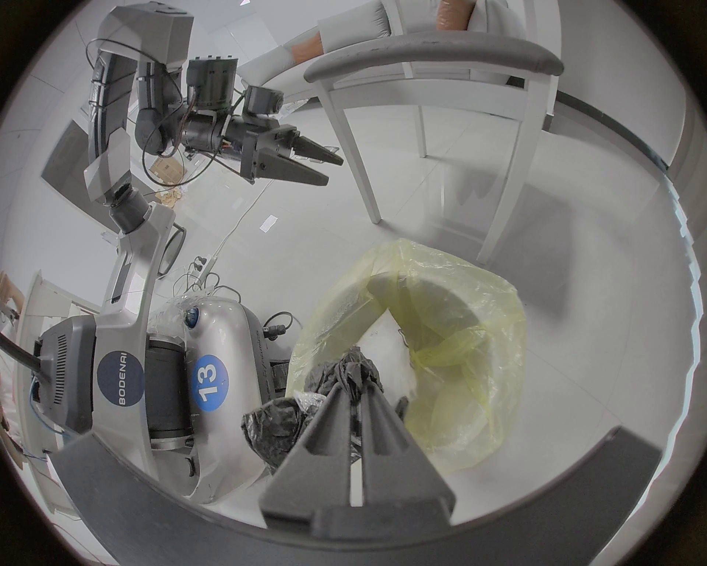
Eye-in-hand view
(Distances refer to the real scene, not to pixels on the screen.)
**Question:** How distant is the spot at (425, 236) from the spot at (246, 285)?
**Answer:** 67 cm.

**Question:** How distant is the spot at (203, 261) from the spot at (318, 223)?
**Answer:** 70 cm.

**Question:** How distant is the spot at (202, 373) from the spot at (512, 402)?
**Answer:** 45 cm.

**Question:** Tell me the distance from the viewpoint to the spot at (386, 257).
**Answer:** 26 cm.

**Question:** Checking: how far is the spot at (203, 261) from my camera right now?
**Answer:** 85 cm.

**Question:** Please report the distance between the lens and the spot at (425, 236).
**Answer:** 52 cm.

